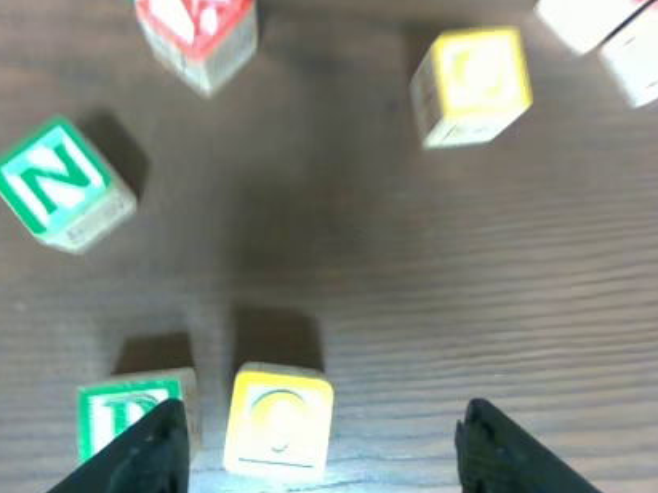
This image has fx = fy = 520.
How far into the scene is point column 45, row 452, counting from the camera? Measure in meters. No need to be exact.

0.17 m.

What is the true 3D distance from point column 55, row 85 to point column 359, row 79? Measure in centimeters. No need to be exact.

12 cm.

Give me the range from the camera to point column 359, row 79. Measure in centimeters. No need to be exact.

20 cm.

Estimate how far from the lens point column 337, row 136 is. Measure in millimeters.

201 mm.

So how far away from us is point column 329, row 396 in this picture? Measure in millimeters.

158 mm.

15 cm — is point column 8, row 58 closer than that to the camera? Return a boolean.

False

